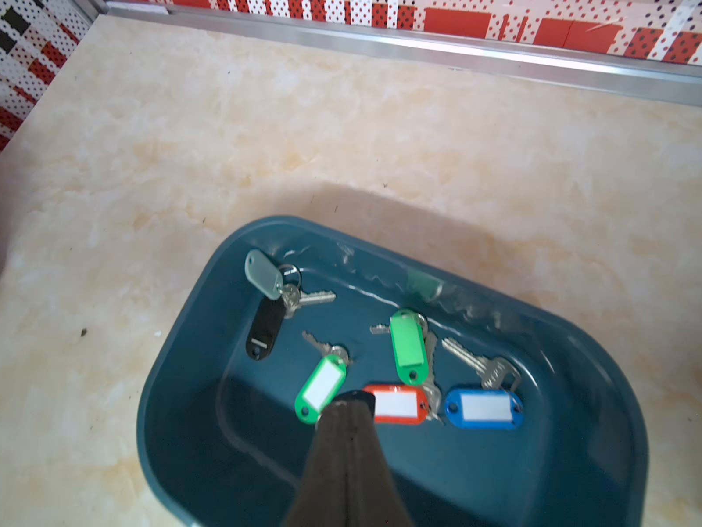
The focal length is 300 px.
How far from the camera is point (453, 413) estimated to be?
7.96 inches

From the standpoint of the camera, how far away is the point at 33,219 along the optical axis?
1.017 ft

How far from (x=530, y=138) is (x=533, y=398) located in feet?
0.638

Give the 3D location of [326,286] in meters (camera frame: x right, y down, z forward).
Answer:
(-0.020, 0.018, 0.240)

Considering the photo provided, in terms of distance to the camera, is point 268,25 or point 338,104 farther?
point 268,25

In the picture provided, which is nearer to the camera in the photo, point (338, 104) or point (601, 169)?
point (601, 169)

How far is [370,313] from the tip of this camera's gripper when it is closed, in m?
0.136

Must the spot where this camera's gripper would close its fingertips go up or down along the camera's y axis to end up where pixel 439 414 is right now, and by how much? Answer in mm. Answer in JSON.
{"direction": "down", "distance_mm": 47}

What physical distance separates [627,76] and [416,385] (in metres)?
0.317

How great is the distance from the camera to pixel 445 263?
0.773ft

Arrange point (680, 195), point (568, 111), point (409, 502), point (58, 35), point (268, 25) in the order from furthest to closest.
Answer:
point (58, 35)
point (268, 25)
point (568, 111)
point (680, 195)
point (409, 502)

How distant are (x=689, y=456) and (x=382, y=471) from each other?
9.24 inches

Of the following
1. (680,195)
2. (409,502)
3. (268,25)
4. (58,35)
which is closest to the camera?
(409,502)

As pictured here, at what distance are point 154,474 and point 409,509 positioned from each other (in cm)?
15.5

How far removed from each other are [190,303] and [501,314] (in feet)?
0.619

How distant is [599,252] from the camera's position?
0.730 ft

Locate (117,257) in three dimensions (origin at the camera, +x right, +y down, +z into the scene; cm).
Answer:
(-22.9, -0.6, 28.1)

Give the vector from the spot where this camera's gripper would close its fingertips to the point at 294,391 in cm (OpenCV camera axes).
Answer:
(-4.0, 4.1, 12.7)

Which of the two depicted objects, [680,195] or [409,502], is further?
[680,195]

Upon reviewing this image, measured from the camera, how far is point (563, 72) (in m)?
0.276

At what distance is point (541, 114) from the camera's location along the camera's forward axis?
10.29 inches

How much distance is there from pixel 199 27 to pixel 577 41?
0.427 metres

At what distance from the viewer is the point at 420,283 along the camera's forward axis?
0.185 m

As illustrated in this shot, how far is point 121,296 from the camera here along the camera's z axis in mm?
268

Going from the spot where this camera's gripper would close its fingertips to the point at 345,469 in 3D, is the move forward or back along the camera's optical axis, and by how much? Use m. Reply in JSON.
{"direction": "back", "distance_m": 0.027}

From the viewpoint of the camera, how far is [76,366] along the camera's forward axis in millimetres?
254

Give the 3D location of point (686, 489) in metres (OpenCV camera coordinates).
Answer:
(0.195, 0.123, 0.180)
